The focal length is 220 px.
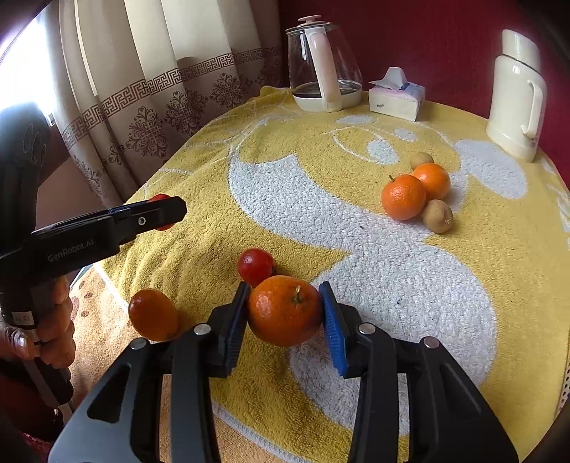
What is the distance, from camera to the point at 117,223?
0.091 m

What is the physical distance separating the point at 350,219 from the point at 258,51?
2.906ft

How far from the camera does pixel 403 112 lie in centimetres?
29.7

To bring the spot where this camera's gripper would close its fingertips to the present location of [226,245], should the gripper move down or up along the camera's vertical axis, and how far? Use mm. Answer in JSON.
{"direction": "up", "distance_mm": 26}

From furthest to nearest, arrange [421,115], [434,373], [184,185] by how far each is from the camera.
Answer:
[421,115], [184,185], [434,373]

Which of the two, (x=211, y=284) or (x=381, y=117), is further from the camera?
(x=381, y=117)

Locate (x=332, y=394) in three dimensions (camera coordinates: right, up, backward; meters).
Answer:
(0.028, -0.090, -0.096)

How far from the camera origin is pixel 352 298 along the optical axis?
0.449 feet

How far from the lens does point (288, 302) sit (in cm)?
9.8

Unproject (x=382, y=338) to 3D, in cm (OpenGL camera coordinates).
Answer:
(3.7, -3.9, -6.8)

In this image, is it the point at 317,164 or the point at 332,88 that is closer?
the point at 317,164

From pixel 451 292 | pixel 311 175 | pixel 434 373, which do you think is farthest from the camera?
pixel 311 175

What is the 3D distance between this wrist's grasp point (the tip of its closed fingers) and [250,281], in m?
0.030

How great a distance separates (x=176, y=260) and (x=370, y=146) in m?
0.263

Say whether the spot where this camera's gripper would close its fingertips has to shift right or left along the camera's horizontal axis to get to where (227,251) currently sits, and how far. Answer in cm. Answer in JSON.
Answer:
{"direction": "left", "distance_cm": 4.9}

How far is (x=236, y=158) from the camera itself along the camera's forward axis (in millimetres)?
294

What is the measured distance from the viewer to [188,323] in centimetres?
14.2

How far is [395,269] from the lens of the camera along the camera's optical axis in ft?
0.469

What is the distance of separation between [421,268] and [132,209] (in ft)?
0.660

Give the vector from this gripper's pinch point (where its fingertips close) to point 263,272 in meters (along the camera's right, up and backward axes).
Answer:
(-0.014, 0.010, -0.017)

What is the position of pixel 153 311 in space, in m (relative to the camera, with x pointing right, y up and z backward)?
(-0.088, -0.053, -0.124)

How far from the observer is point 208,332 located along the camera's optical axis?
7.6 centimetres

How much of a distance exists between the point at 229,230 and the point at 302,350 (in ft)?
0.420

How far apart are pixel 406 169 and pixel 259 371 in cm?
24.2

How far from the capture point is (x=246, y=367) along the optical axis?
11.5 cm

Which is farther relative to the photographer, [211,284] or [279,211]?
[279,211]

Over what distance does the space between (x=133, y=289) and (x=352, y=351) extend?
0.198 metres
